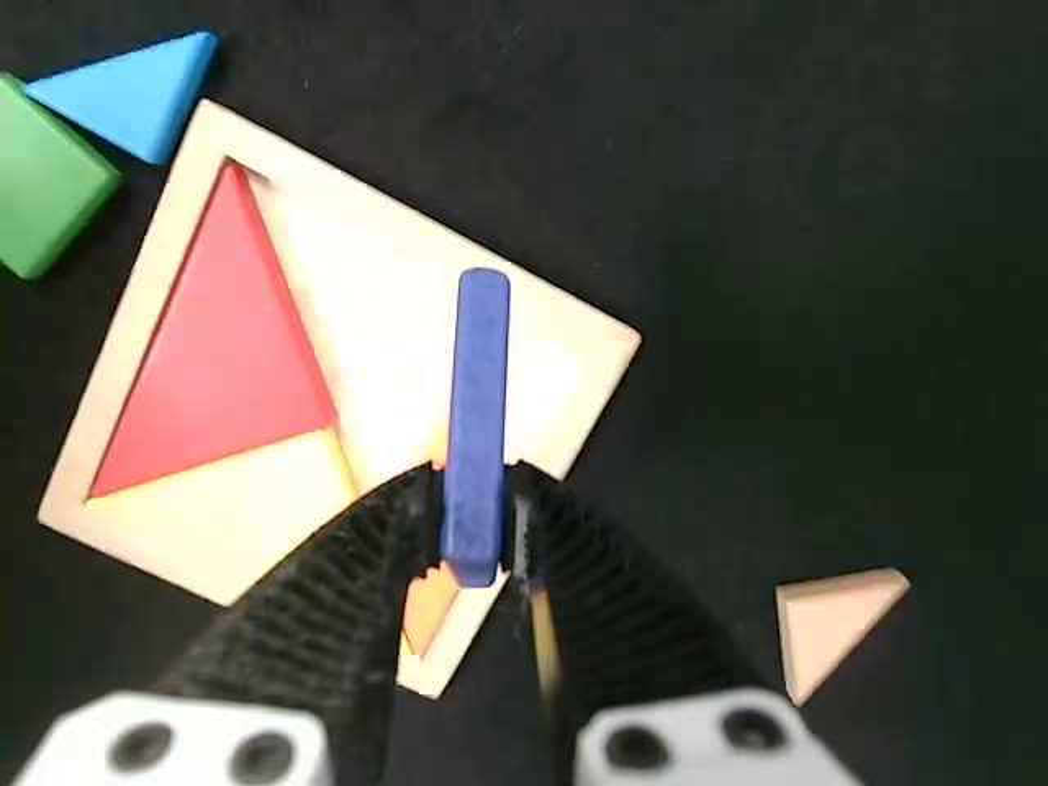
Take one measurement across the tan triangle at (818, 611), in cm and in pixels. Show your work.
True size ~ 2.8 cm
Edges: (789, 585), (856, 645)
Size in pixels = sqrt((856 - 789)**2 + (645 - 585)**2) = 90 px
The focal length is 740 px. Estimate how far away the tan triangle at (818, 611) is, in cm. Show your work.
Depth = focal length * true size / size in pixels = 740 * 2.8 / 90 = 23.0 cm
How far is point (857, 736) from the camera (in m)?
0.231
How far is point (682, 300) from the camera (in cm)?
19.9
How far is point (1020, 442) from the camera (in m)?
0.211
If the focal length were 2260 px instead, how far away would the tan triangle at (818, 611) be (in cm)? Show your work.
Depth = focal length * true size / size in pixels = 2260 * 2.8 / 90 = 70.3 cm
